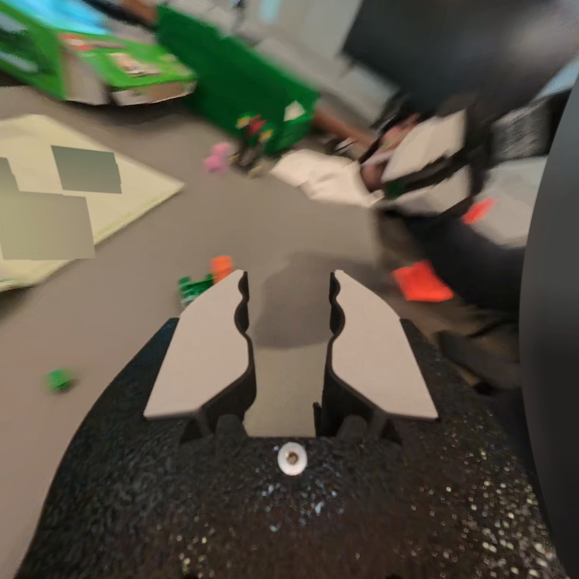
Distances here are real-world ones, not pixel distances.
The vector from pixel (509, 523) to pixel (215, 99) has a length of twenty-five inches.
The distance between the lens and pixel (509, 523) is two inches.
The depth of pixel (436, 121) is seven inches.
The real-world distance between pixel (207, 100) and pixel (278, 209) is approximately twelve inches.
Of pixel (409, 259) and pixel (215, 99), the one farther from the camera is pixel (409, 259).
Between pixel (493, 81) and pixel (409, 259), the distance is sixty-nine inches.
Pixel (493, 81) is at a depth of eighty-one inches.
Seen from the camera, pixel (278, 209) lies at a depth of sixteen inches.
